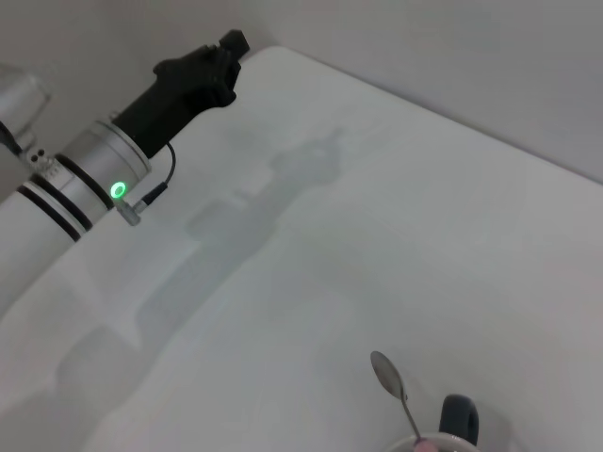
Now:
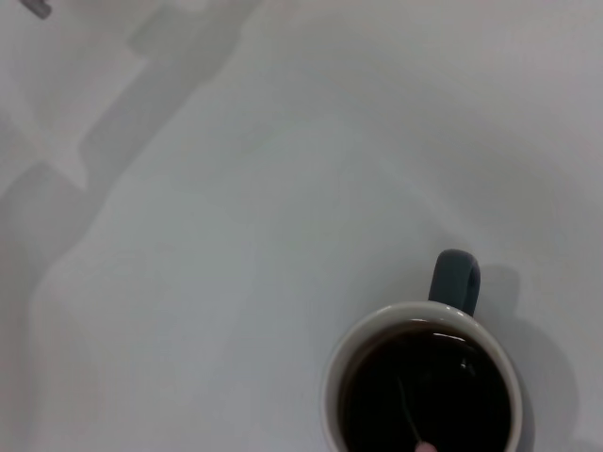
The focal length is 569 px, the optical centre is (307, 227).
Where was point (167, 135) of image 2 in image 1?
[203, 303]
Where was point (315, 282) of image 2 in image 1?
[332, 426]
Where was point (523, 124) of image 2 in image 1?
[491, 293]
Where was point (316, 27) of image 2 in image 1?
[324, 218]
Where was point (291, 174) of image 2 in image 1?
[308, 334]
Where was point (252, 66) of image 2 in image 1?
[273, 248]
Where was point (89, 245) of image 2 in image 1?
[134, 400]
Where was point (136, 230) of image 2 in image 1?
[175, 385]
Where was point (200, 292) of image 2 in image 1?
[232, 438]
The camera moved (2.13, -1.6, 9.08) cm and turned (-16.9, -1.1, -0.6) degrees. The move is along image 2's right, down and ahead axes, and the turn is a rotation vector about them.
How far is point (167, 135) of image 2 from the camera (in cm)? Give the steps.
Same point in image 1: (203, 303)
Lens distortion: small
Without the rotation = (203, 303) rotated by (16.9, 1.1, 0.6) degrees = (214, 133)
Parallax in x = 214 - 167 = 47 px
Pixels from centre = 214 - 307 = -93 px
Depth = (focal length * move right - pixels from centre * move ahead) / parallax = (569 * 2.13 - (-93) * 9.08) / 47 = (1211.97 - (-844.44)) / 47 = 2056.41 / 47 = 43.8 cm
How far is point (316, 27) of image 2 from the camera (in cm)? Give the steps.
Same point in image 1: (324, 218)
Lens distortion: small
Without the rotation = (324, 218) rotated by (16.9, 1.1, 0.6) degrees = (337, 44)
Parallax in x = 337 - 316 = 21 px
Pixels from centre = 337 - 307 = 30 px
Depth = (focal length * move right - pixels from centre * move ahead) / parallax = (569 * 2.13 - 30 * 9.08) / 21 = (1211.97 - 272.4) / 21 = 939.57 / 21 = 44.7 cm
